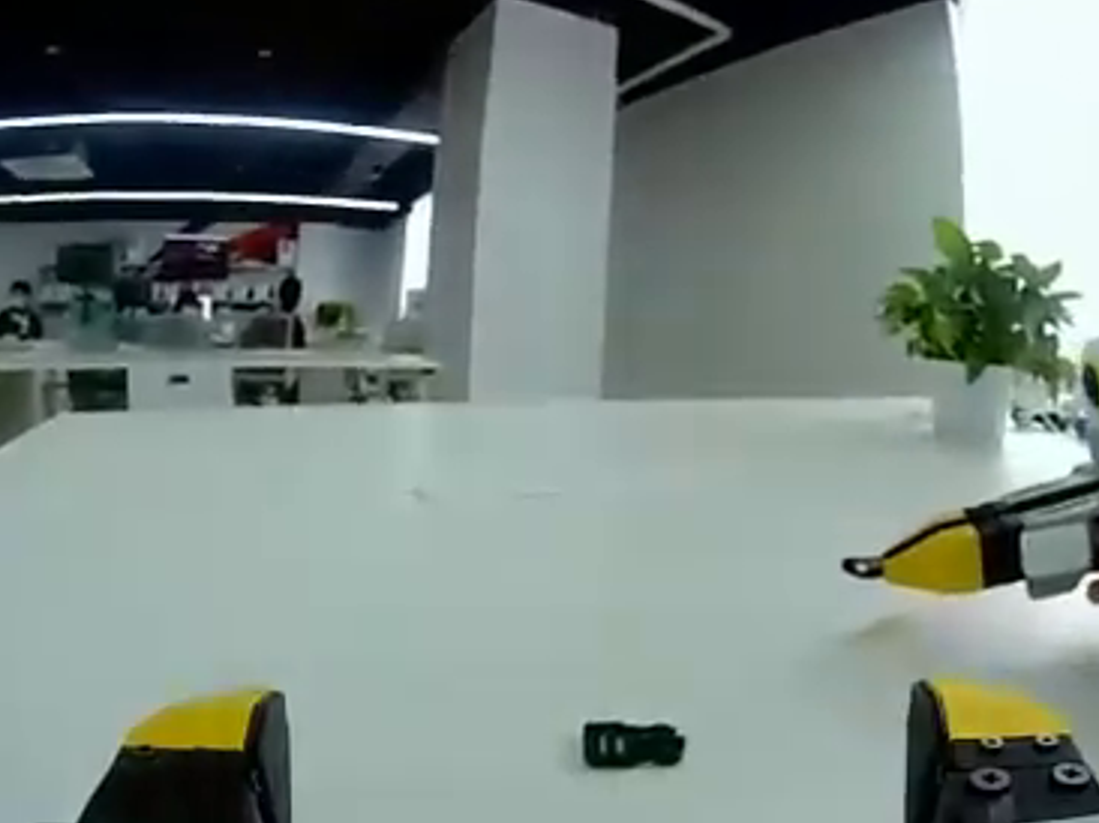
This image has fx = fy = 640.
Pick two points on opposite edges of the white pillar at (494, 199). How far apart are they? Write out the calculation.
Actual size ≈ 90.3 cm
Edges: (435, 196), (606, 205)
Size in pixels = √((606 − 435)² + (205 − 196)²) = 171 px
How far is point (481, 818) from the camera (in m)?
0.150
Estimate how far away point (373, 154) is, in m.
4.898
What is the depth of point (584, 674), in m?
0.235
